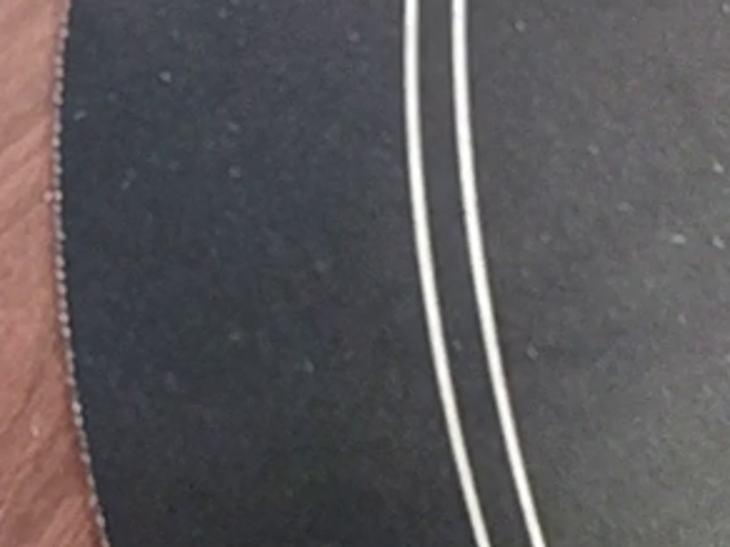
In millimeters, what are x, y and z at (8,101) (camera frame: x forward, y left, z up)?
(107, 49, 24)

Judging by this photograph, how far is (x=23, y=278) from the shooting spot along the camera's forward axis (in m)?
0.105

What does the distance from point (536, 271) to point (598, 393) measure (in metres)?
0.017

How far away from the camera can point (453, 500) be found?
0.327ft

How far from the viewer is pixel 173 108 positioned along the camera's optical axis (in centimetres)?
10.5

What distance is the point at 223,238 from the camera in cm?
10.3

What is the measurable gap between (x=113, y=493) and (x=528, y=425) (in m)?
0.052

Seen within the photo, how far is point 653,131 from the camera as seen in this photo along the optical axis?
4.07 inches

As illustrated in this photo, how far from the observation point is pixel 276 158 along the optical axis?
0.340 feet

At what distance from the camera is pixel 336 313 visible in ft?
0.334

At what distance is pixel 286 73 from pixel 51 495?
0.206 feet

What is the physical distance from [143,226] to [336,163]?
0.025m

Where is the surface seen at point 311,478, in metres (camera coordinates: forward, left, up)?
(0.100, 0.006, -0.025)

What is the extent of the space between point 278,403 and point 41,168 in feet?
0.147

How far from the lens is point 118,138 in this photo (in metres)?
0.104

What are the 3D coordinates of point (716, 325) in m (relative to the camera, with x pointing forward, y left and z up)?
(0.101, -0.045, -0.007)

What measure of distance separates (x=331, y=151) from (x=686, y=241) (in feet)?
0.152

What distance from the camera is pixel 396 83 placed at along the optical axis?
0.343 feet
